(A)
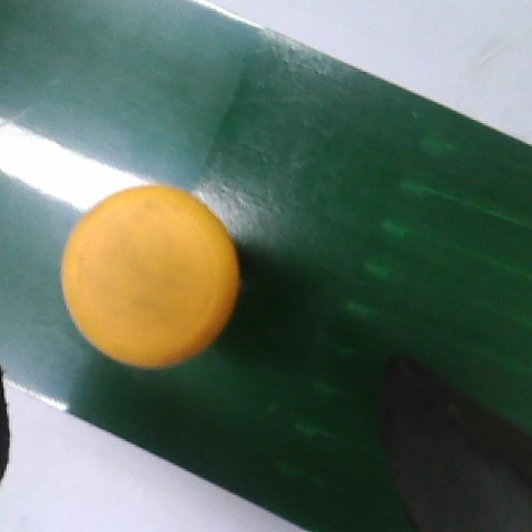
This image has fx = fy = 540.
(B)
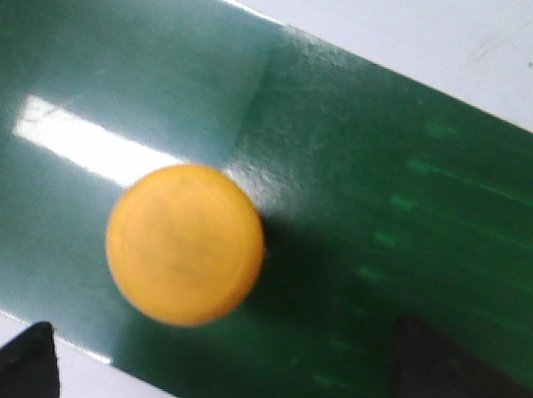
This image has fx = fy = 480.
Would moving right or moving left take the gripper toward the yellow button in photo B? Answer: left
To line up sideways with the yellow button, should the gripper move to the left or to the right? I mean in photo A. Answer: left
